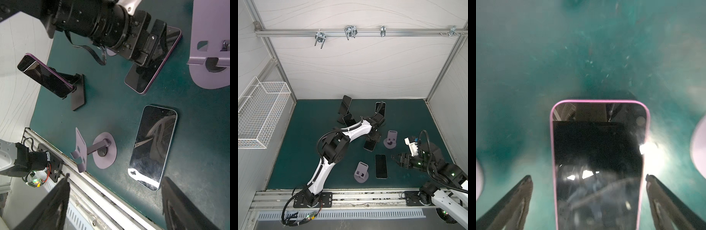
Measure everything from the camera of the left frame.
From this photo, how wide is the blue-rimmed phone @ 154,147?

2.7 in

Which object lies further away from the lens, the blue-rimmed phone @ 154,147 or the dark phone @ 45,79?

The dark phone

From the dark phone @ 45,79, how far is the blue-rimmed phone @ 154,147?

13.6 in

